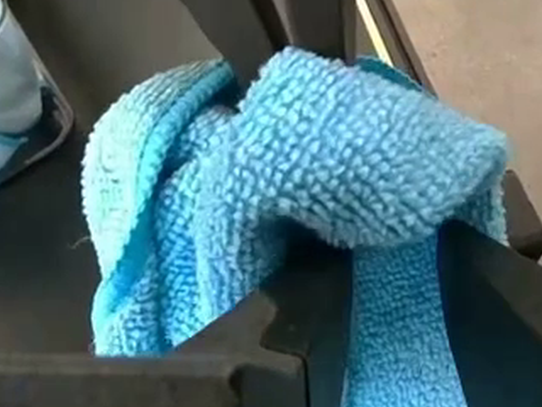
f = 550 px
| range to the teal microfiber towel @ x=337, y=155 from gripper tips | 3.4 centimeters |
